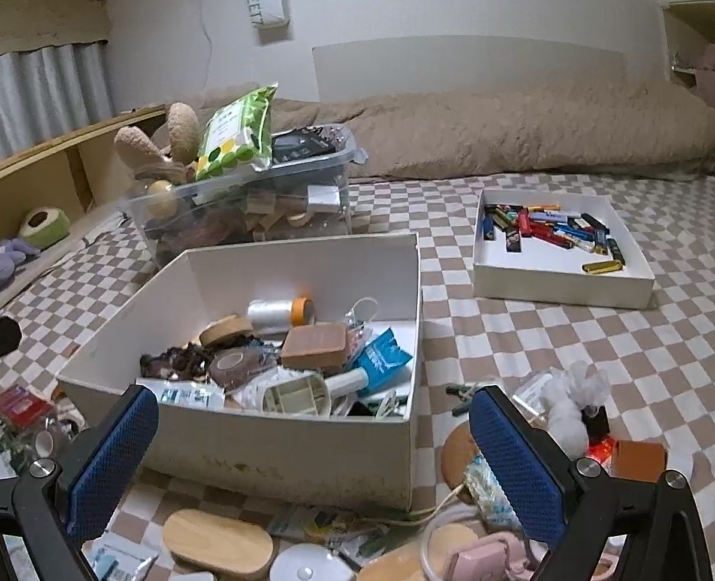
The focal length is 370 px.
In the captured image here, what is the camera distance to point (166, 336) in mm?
416

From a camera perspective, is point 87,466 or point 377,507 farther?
point 377,507

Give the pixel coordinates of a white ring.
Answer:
[483, 565]

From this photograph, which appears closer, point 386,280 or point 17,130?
point 386,280

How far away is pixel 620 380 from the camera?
31.8 cm

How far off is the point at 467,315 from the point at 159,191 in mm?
468

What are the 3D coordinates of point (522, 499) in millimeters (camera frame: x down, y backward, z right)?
(52, -76, 43)

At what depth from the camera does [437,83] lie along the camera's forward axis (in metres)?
1.08

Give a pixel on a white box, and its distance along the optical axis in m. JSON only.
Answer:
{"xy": [289, 454], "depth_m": 0.217}

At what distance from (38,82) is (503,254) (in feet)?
4.88

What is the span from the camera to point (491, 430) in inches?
3.90

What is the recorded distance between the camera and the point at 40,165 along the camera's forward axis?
806 millimetres

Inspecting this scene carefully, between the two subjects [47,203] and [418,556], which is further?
[47,203]

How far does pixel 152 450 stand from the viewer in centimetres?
26.0

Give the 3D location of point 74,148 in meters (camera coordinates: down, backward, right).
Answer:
(-0.504, -0.946, -0.983)

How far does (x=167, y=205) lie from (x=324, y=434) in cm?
44.1

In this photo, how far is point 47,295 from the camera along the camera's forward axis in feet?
1.94

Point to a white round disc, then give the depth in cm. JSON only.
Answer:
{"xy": [311, 577], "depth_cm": 20.0}

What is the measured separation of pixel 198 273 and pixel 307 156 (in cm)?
22.7

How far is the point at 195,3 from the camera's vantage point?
96.4 centimetres
